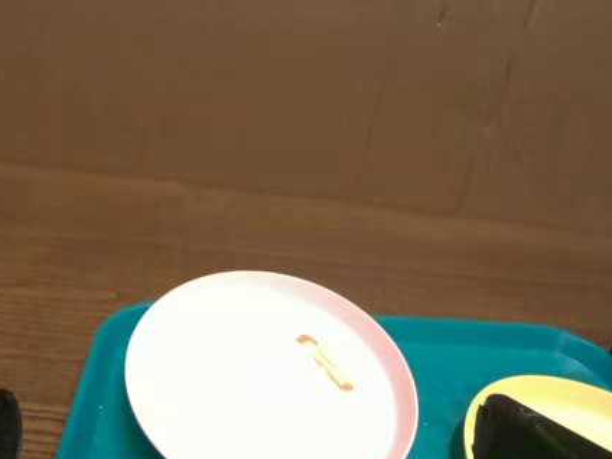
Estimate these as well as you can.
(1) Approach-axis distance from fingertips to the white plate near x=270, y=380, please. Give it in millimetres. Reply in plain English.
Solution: Depth-wise, along the approach, the white plate near x=270, y=380 lies in front of the fingers by 178 millimetres.
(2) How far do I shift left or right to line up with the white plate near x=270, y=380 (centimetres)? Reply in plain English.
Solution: The side offset from the fingertips to the white plate near x=270, y=380 works out to 1.5 centimetres to the right.
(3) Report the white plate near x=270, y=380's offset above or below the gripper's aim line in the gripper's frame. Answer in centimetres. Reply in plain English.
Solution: For the arm to point straight at the white plate near x=270, y=380, its up/down shift in gripper coordinates is 14.9 centimetres down.
